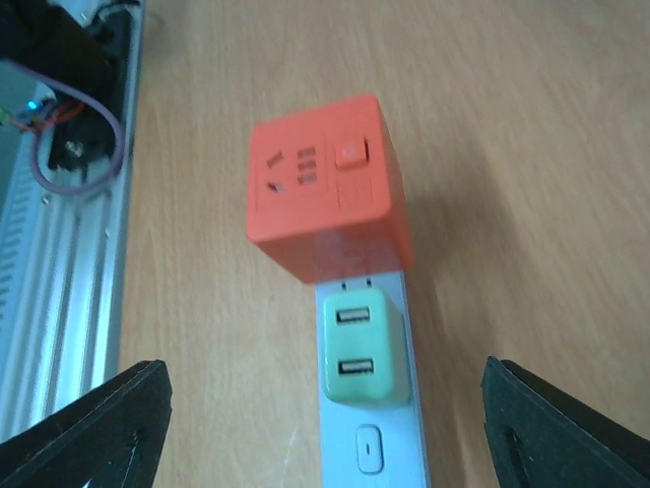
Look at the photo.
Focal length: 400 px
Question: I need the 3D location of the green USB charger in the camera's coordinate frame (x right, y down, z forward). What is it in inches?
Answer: (0.6, 1.6, 5.4)

